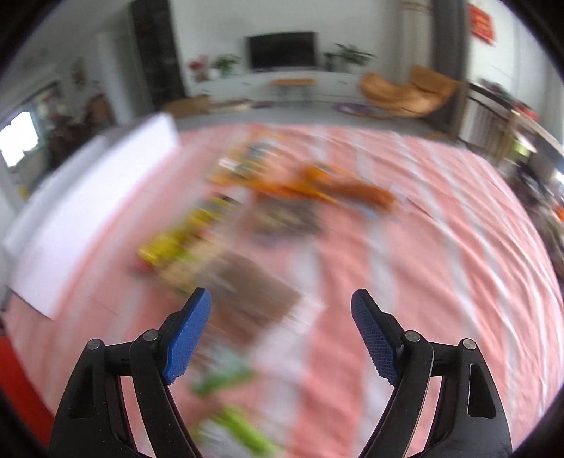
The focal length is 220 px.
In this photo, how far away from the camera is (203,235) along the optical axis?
237 millimetres

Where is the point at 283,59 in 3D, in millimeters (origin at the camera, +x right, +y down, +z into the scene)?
(44, -2085, 2006)

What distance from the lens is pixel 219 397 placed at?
13.4cm

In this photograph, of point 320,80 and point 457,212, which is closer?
point 457,212

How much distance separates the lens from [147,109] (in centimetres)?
259.2

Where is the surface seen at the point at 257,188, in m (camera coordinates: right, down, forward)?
(-0.032, -0.063, 0.304)

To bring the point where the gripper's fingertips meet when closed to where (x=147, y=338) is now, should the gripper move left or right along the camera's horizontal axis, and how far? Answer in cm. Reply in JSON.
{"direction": "left", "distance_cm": 5.2}

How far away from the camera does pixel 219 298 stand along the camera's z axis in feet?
0.587

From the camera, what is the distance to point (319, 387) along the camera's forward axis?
0.451 feet

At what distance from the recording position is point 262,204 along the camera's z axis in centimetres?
26.7

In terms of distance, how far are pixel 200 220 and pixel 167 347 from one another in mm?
199

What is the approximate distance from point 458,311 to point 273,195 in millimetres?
265

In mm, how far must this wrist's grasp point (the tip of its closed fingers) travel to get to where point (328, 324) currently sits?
74

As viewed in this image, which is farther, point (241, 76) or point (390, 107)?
point (241, 76)

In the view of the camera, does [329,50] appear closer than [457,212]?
No

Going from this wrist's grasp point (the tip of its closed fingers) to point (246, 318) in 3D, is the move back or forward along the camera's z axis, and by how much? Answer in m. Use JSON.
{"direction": "forward", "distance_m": 0.036}

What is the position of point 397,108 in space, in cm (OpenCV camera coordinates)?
(85.7, -90.7, 122.7)

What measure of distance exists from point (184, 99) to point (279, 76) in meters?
1.235

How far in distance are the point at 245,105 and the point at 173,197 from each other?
2.377 meters

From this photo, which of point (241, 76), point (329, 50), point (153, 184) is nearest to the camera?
point (153, 184)

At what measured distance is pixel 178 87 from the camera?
7.689 ft

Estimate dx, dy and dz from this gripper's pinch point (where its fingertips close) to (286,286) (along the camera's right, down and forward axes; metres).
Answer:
(0.005, 0.014, 0.071)

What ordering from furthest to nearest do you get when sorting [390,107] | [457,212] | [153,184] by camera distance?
[390,107] > [153,184] > [457,212]

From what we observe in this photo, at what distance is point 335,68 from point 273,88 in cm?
79.4

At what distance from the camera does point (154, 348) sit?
0.201ft

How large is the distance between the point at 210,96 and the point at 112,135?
2497 millimetres

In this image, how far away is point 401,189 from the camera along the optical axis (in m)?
0.288
